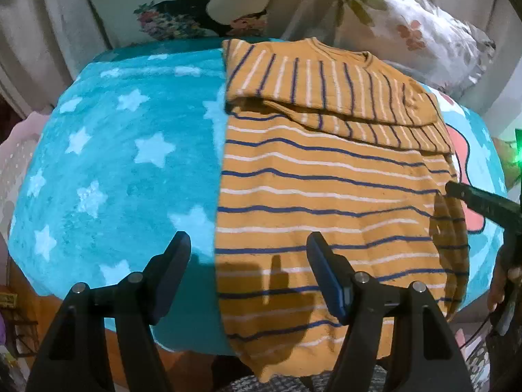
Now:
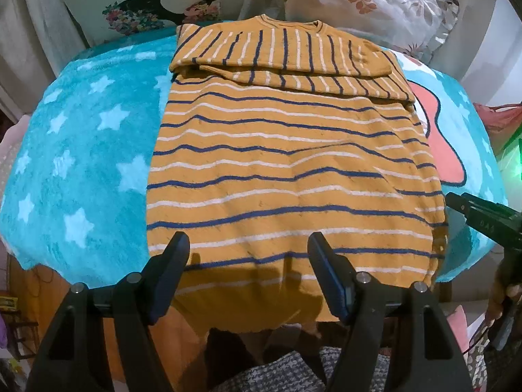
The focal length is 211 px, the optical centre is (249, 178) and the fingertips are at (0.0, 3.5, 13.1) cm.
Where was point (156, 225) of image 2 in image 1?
[230, 296]
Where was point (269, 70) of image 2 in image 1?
[336, 115]
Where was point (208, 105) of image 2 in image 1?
[278, 155]
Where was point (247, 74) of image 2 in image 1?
[315, 118]
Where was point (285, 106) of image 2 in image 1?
[353, 160]
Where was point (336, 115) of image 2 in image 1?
[394, 171]
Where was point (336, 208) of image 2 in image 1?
[398, 274]
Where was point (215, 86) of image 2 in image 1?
[282, 129]
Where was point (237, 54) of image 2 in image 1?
[302, 91]
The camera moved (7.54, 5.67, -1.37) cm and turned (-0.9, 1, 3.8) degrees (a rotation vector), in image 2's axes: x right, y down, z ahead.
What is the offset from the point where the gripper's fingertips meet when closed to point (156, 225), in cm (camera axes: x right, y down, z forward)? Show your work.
Same point in image 1: (230, 296)
Lens distortion: too large to triangulate
Depth ≈ 18.1 cm
Right of the camera ≈ -8.7 cm
Down from the camera ≈ 4.3 cm
From the fingertips = (right, down, depth) - fingertips = (-8.7, 4.3, 18.1) - (0.0, 3.5, 13.1) = (-8.7, 0.8, 5.0) cm
Would closing now pinch that exact spot? no
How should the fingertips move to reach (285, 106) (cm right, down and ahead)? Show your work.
Same point in image 1: (353, 160)
Lens distortion: too large to triangulate
Depth ≈ 25.4 cm
Right of the camera ≈ 4.6 cm
Down from the camera ≈ -9.2 cm
From the fingertips = (right, down, depth) - fingertips = (4.6, -9.2, 25.4) - (0.0, 3.5, 13.1) = (4.6, -12.7, 12.3) cm
Would closing now pinch that exact spot? no
